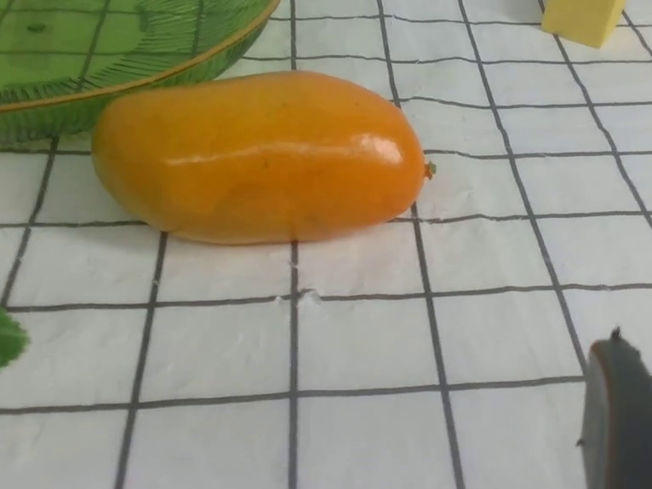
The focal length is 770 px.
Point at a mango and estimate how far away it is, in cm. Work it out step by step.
Position in the image: (260, 158)
Edges: (97, 173), (420, 146)
Size in pixels = √((420 − 97)² + (173 − 146)²) = 324 px
Real size ≈ 11.4 cm
Depth = focal length × real size / size in pixels = 770 × 11.4 / 324 = 27.1 cm
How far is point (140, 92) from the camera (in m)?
0.278
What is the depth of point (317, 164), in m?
0.263
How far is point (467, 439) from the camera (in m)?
0.233
